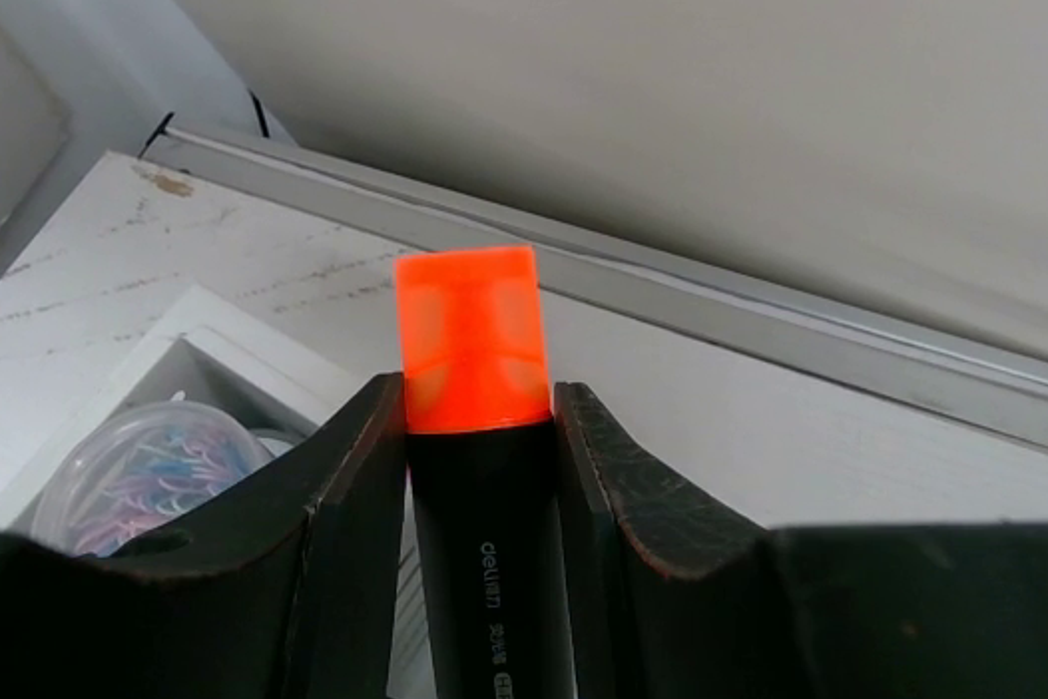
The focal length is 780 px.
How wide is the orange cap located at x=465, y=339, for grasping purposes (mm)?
About 25 mm.
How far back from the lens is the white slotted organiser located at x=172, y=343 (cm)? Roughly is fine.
About 23 cm from the camera.
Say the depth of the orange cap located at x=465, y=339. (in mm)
About 131 mm.
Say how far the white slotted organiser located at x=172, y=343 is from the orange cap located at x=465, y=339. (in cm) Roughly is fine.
Roughly 14 cm.
